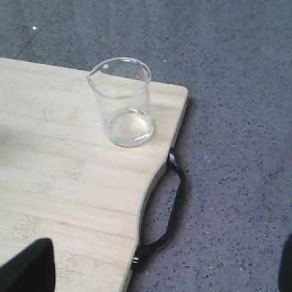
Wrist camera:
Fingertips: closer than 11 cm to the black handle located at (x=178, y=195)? Nope.
